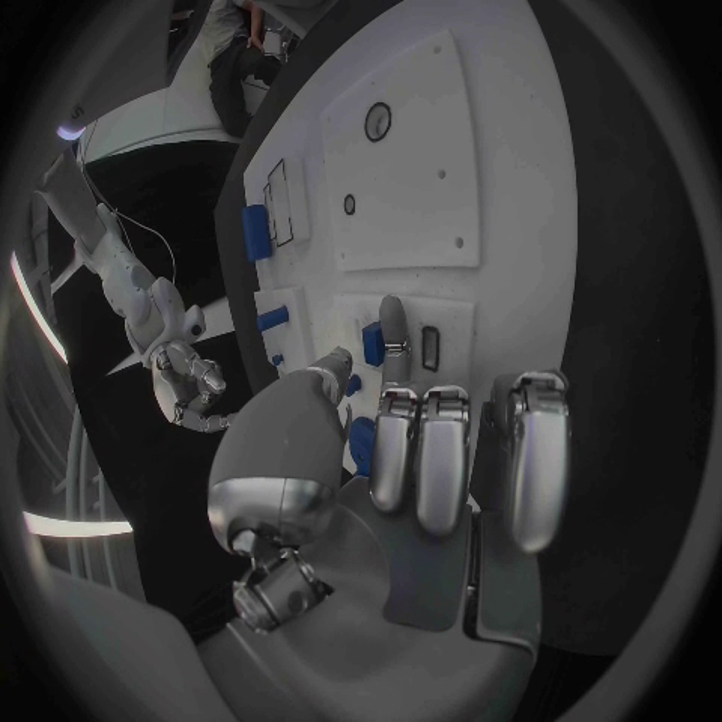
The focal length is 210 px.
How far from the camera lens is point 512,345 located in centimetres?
9.6

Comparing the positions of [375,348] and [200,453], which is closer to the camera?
[375,348]

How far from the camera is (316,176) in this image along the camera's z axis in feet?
0.513

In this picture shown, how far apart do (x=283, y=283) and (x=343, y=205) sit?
0.492 feet

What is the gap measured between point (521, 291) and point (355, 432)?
18.1cm

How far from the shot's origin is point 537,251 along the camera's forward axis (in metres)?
0.073

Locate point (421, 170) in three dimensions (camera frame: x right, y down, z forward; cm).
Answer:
(3.1, -8.4, 9.2)

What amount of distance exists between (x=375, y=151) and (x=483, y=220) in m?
0.075

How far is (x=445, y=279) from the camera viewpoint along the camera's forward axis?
11.3 centimetres

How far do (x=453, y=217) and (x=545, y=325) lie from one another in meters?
0.065

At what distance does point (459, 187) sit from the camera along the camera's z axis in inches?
3.24

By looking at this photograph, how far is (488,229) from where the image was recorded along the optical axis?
0.284ft

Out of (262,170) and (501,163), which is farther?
(262,170)

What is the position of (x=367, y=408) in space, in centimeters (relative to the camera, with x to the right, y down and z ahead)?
(0.3, 3.8, 21.0)

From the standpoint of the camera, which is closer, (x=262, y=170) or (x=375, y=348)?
(x=375, y=348)

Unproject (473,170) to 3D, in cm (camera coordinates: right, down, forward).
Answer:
(5.3, -7.4, 7.5)

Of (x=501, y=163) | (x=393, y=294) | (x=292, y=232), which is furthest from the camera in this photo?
(x=292, y=232)

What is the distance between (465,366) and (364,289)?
9.0cm

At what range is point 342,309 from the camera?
0.175 metres

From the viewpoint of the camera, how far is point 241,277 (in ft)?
1.325

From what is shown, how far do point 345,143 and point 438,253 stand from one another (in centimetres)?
9.6

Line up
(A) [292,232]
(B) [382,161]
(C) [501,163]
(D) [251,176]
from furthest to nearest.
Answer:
(D) [251,176]
(A) [292,232]
(B) [382,161]
(C) [501,163]

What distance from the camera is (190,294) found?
3.586ft
